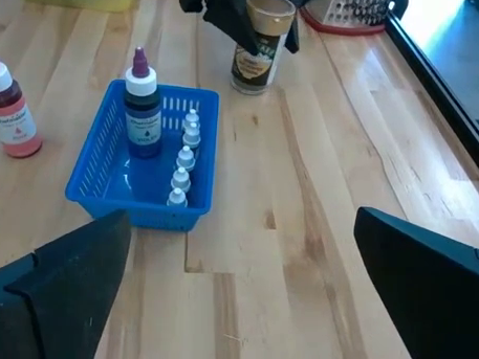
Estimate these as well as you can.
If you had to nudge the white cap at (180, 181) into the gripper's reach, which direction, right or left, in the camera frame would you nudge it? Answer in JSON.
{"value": "right"}

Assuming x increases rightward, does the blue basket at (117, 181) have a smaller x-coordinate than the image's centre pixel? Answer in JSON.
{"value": "yes"}

